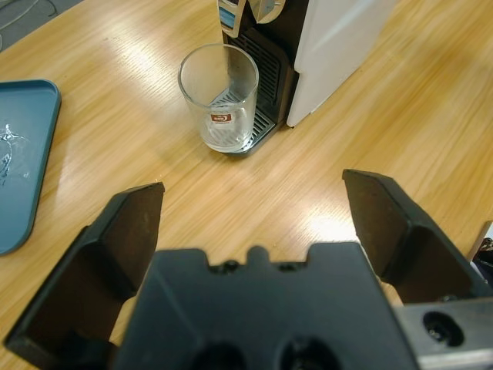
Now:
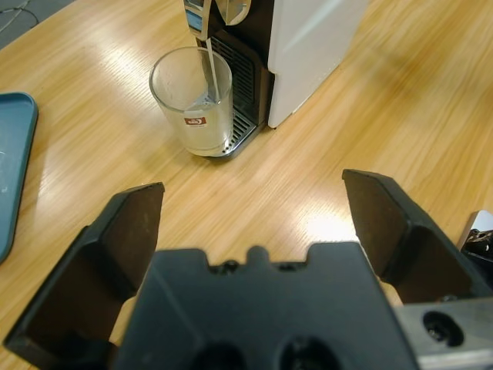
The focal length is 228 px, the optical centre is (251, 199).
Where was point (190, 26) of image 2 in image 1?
[222, 23]
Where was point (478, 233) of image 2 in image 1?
[491, 242]
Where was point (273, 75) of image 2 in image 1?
[298, 74]
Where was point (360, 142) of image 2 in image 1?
[377, 146]
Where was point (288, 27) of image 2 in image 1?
[318, 28]
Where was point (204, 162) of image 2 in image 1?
[222, 157]
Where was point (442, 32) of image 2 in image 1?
[464, 39]
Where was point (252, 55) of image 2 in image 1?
[279, 54]
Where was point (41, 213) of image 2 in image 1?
[61, 199]
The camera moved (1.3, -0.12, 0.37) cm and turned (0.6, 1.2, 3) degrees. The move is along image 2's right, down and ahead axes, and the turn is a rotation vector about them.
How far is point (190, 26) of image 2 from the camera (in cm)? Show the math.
Match in image 1: (222, 23)
Lens distortion: small
Without the rotation = (222, 23) rotated by (-0.6, -1.2, -3) degrees = (208, 28)
Shift in x = 208 - 190 = 18 px
Pixels from centre = 208 - 251 = -43 px
Depth = (focal length · move right - pixels from centre · move ahead) / shift = (228 · 1.3 - (-43) · 0.37) / 18 = (296.4 - (-15.91)) / 18 = 312.31 / 18 = 17.4 cm
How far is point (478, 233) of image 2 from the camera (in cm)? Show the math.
Match in image 1: (491, 242)
Lens distortion: too large to triangulate
Estimated depth ≈ 26.1 cm
